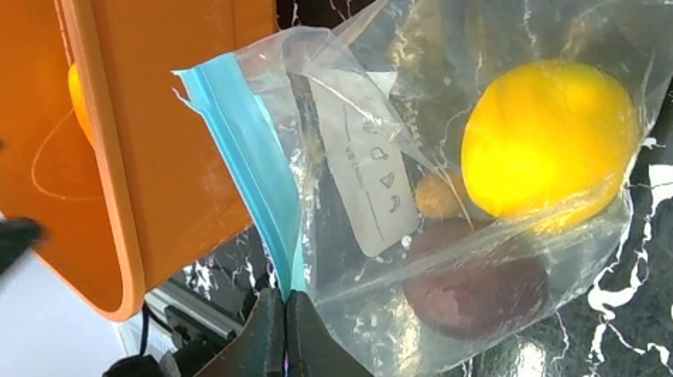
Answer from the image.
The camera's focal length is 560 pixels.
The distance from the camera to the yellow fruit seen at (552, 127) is 0.214 metres.
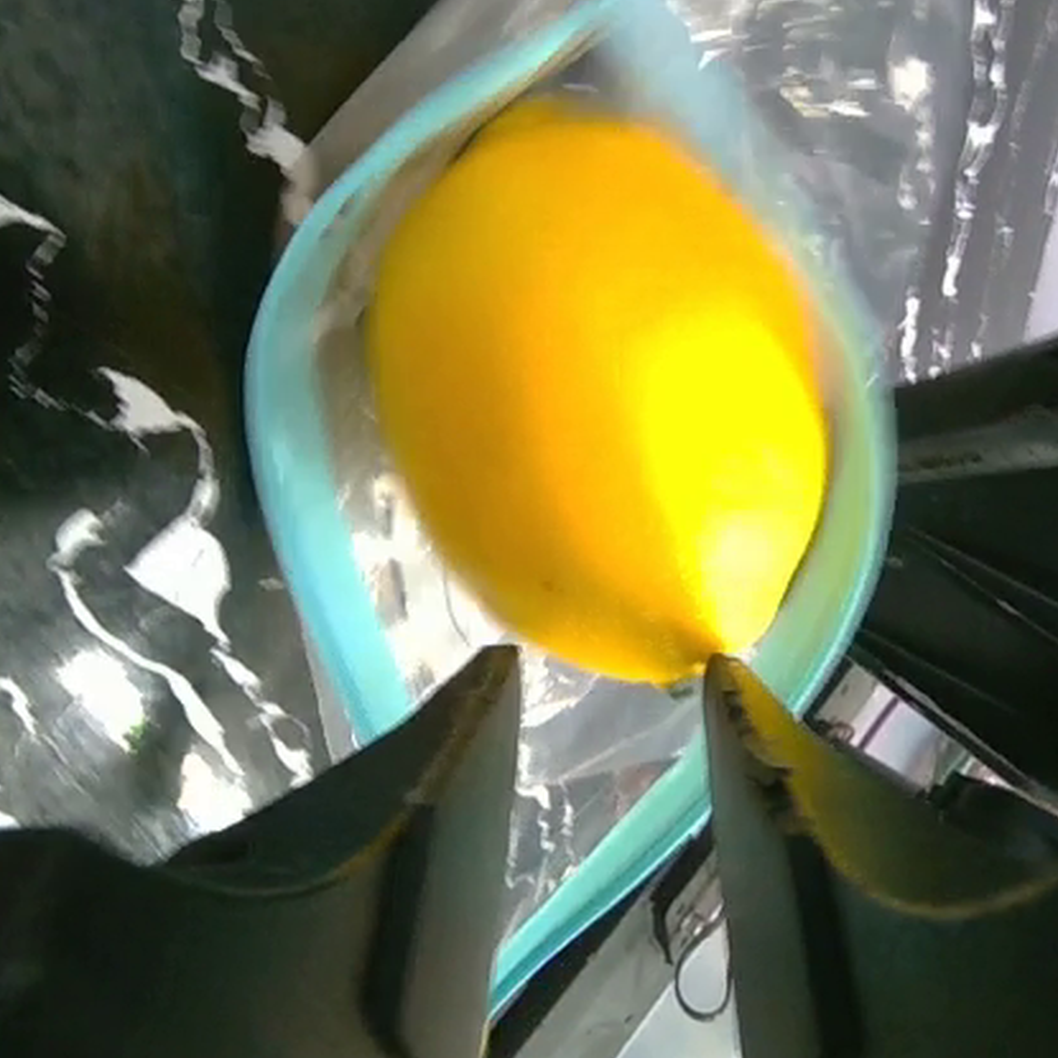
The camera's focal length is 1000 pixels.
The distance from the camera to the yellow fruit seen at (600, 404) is 0.130 metres.
